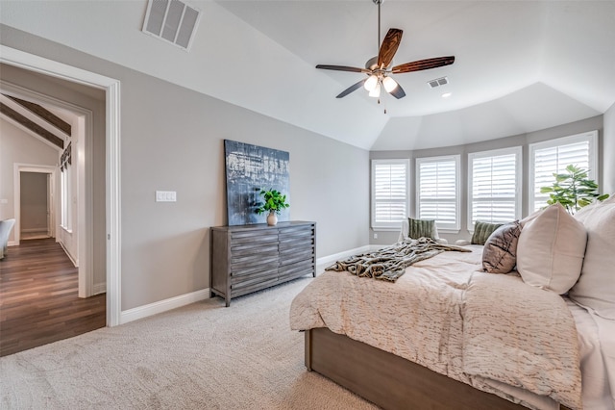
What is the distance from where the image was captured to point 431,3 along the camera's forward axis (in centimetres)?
240

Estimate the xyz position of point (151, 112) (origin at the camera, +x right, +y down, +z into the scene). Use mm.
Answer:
(-1716, -1019, 2795)

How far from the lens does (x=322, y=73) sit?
3785mm

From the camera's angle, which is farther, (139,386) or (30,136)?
(30,136)

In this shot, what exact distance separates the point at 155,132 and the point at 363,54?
2.68m

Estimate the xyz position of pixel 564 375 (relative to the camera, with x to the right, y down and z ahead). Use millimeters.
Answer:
(993, 659, 982)

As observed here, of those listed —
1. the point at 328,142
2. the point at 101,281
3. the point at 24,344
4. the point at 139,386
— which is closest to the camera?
the point at 139,386

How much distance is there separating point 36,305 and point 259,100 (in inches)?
148

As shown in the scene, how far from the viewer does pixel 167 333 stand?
7.91 ft

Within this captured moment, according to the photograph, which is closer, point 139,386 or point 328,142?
point 139,386

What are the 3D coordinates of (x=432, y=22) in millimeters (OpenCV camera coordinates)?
(1311, -1904, 2660)

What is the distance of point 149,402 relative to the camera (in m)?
1.58

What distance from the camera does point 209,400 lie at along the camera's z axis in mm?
1604

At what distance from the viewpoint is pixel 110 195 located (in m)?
2.54

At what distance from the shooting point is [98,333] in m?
2.40

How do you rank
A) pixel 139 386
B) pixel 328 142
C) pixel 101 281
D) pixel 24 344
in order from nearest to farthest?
pixel 139 386
pixel 24 344
pixel 101 281
pixel 328 142

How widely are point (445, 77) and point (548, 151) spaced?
2.62 metres

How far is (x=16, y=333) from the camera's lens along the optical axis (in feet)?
7.82

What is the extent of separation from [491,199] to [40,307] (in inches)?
296

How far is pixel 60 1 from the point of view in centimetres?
205

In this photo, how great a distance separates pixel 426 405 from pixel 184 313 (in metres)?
2.52

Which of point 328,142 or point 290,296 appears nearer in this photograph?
point 290,296

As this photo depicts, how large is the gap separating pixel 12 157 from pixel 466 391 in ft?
34.4
